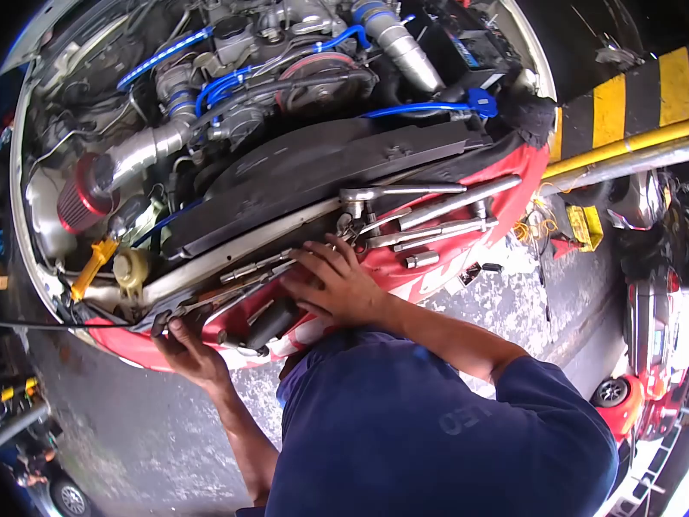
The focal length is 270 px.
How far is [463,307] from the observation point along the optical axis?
6.342 ft

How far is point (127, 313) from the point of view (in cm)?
37.0

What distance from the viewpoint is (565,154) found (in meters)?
1.31

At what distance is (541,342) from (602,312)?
1930 mm

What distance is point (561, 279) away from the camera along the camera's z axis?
2175 mm

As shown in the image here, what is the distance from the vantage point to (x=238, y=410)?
0.33m

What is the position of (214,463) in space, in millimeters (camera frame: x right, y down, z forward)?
(-1101, 1658, 1492)

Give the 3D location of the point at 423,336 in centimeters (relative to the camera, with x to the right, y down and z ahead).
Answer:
(12.4, 12.2, 39.2)

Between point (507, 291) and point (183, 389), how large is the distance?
274.1 cm

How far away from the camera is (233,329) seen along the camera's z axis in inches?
17.19

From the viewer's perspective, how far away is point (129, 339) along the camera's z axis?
1.733ft

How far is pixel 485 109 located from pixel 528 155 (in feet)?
0.62

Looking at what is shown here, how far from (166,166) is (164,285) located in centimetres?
36.7

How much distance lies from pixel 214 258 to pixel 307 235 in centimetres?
16.3

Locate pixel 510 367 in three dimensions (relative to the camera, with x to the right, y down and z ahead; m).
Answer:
(0.235, 0.156, 0.303)

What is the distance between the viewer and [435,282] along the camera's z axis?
0.61 m

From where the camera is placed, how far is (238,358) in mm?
574
